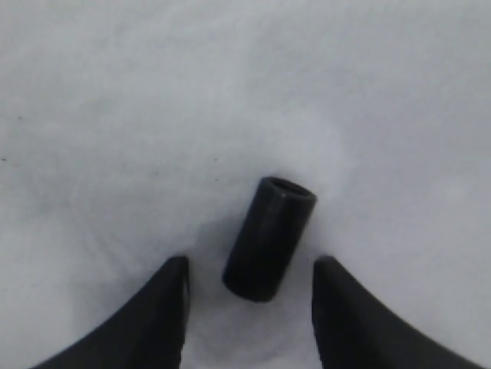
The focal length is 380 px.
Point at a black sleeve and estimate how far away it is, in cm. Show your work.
Position in the image: (271, 239)
Edges: (240, 229), (294, 251)
Size in pixels = √((294 - 240)² + (251 - 229)²) = 58 px
Real size ≈ 1.8 cm
Distance from the camera = focal length · real size / size in pixels = 380 · 1.8 / 58 = 11.8 cm
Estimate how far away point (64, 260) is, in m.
0.125
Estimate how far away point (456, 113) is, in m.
0.132
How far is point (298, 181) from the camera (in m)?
0.130
